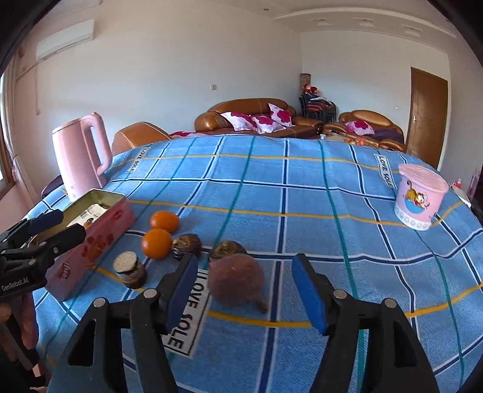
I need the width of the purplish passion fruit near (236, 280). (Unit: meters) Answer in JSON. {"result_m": 0.046}
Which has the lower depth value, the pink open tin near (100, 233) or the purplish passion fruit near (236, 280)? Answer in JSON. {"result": "purplish passion fruit"}
